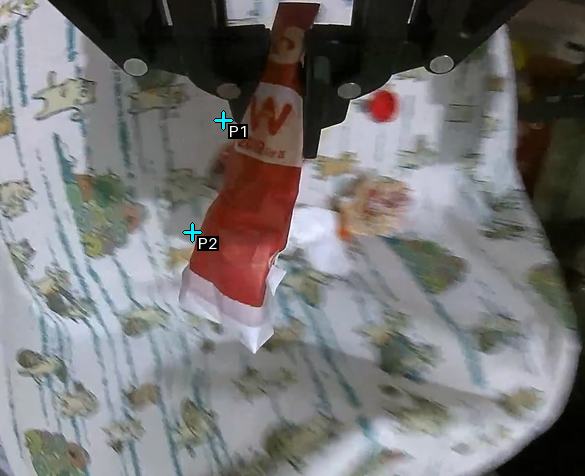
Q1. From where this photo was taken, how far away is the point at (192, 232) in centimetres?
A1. 24.9 centimeters

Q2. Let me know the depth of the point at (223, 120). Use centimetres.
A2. 20.8 centimeters

